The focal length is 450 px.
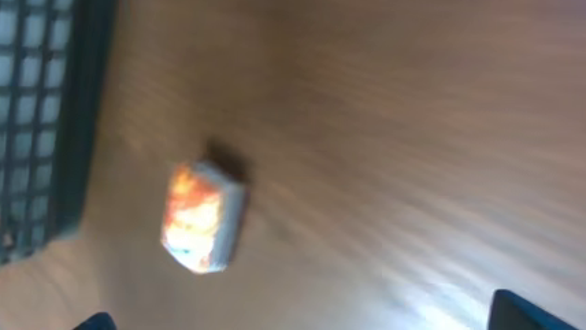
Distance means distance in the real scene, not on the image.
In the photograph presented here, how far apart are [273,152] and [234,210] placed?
0.052 m

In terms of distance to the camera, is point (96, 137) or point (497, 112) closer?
point (497, 112)

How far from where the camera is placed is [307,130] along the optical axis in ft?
0.961

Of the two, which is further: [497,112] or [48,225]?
[48,225]

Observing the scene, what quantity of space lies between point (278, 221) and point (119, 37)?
25.5 centimetres

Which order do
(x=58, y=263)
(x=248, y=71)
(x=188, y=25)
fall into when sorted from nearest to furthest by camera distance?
1. (x=248, y=71)
2. (x=188, y=25)
3. (x=58, y=263)

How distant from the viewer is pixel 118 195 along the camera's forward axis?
45.4 centimetres

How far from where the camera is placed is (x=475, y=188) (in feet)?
0.742

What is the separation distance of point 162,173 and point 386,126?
227 millimetres

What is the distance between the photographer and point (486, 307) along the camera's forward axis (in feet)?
0.741

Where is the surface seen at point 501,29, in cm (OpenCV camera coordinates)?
(10.0, -6.5, 21.5)

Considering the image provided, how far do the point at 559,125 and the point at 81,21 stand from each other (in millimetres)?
392

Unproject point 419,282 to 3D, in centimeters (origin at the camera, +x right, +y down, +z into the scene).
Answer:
(7.2, 6.7, 24.9)

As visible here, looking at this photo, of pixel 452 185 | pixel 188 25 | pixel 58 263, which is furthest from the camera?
pixel 58 263

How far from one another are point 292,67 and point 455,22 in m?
0.109

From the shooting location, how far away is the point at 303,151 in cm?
29.6

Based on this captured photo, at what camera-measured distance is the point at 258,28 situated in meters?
0.315

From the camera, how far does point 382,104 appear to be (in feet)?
0.842

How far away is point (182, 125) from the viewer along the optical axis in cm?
37.7

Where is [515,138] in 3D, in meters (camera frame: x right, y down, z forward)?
(0.107, -0.012, 0.213)

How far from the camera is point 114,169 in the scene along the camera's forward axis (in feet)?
1.489

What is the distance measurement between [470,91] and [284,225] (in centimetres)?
15.1

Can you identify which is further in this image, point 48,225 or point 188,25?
point 48,225
